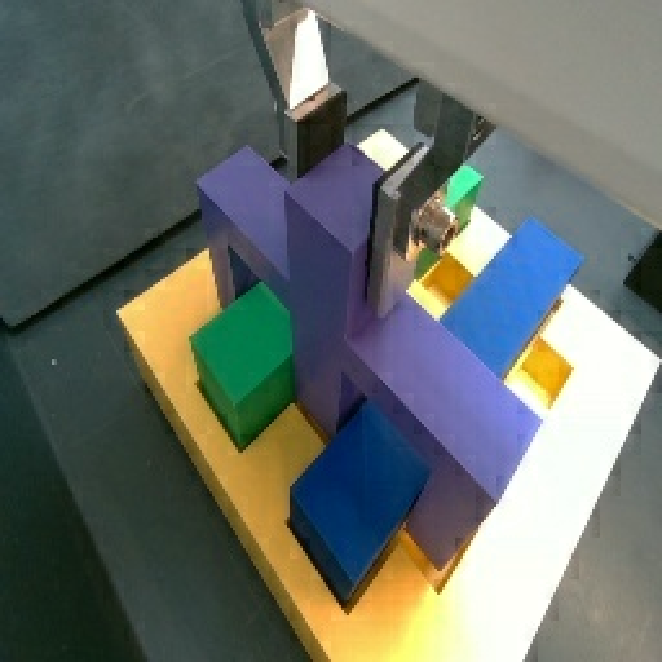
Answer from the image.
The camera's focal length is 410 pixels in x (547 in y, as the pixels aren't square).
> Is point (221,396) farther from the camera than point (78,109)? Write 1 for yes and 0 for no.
0
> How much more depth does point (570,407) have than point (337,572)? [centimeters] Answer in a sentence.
The additional distance from the camera to point (570,407), beyond point (337,572), is 6.5 centimeters.
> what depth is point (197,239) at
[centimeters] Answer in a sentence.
The depth of point (197,239) is 33.4 centimeters.
